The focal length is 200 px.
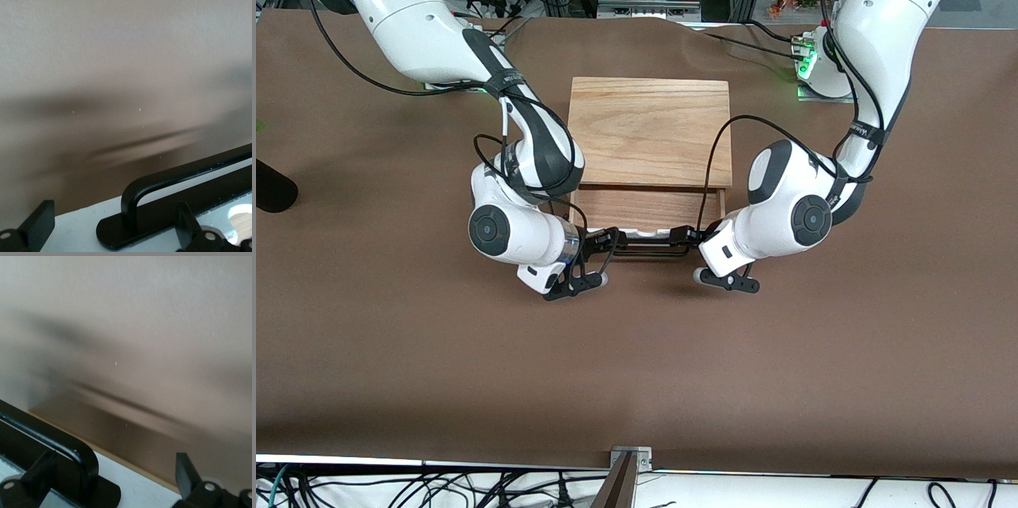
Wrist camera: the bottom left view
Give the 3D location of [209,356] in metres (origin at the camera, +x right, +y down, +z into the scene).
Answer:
(0.092, -0.029, 0.222)

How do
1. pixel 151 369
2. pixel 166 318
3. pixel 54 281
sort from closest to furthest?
pixel 166 318, pixel 151 369, pixel 54 281

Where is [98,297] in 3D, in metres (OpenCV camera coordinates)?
(-0.036, -0.109, 0.264)

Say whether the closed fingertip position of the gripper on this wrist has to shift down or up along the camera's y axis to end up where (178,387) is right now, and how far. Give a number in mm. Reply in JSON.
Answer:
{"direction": "up", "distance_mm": 54}

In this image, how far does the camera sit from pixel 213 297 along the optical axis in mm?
206

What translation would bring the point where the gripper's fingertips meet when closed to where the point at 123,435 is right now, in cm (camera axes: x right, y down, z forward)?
(0.3, 1.9, 13.7)

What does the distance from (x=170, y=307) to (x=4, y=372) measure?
0.330m

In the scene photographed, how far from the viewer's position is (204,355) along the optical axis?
225 millimetres

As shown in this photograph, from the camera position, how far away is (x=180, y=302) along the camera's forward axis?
221mm

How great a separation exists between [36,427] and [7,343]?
0.260 metres

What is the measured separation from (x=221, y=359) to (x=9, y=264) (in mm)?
340

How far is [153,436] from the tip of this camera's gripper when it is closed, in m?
0.124

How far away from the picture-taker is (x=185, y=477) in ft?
0.387

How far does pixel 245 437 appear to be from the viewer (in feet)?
0.745

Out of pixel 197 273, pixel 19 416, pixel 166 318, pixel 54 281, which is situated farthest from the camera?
pixel 54 281

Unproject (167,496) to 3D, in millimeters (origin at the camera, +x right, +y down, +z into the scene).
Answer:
(54, 149, 259)

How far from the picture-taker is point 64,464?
0.596 ft

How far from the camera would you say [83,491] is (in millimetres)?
160

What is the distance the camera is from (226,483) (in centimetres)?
25.1

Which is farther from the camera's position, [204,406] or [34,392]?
[34,392]

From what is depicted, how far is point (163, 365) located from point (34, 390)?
0.239 metres

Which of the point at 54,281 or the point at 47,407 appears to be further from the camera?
the point at 47,407

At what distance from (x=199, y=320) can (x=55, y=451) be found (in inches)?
7.45

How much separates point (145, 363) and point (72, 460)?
0.144 meters

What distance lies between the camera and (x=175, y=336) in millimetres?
233

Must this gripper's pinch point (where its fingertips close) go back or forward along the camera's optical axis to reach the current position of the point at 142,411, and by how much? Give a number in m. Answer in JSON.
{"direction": "forward", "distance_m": 0.113}

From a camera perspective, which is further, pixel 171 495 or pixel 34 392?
pixel 34 392
